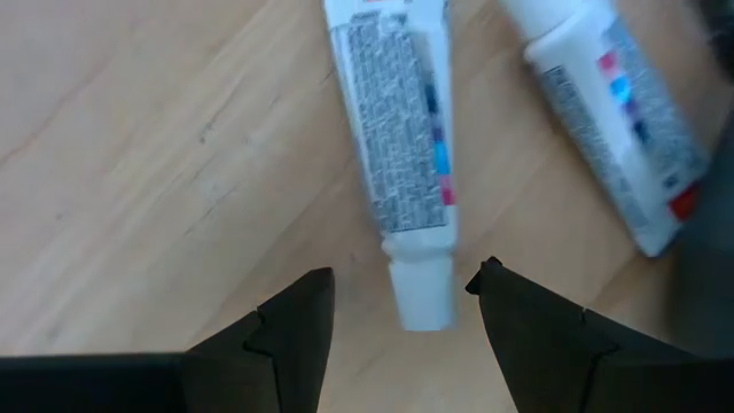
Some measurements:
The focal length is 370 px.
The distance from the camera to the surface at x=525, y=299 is 8 cm.
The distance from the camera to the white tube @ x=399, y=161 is 9 cm.
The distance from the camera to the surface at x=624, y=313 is 12 cm.
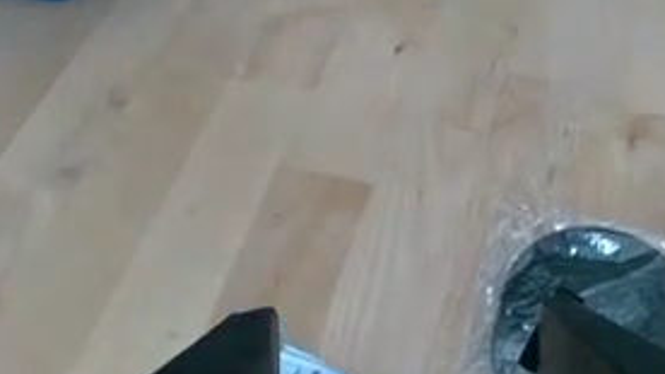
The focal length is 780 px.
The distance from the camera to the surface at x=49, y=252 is 37 cm.
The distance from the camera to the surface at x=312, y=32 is 45 cm.
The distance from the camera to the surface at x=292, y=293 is 34 cm.
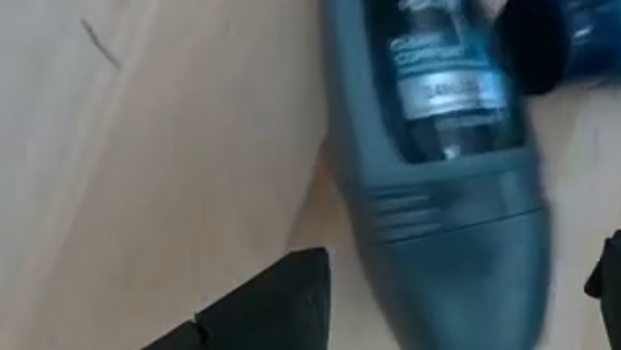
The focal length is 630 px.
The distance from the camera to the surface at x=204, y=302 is 14 cm.
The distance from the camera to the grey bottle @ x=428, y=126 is 12 cm.
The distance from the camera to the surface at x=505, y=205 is 12 cm.
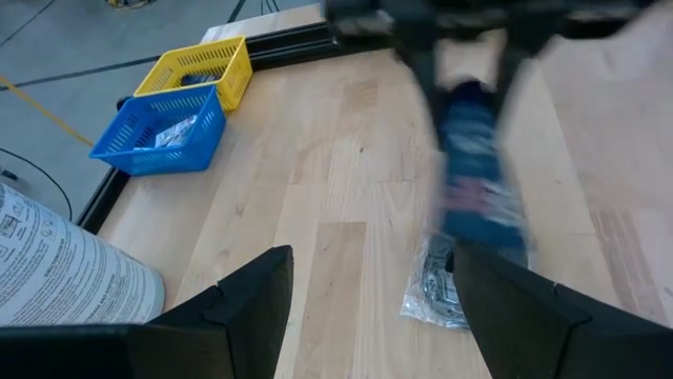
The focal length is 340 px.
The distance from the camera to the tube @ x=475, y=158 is 18 cm.
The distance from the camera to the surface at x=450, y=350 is 25 cm.
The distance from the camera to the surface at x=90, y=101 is 271 cm.
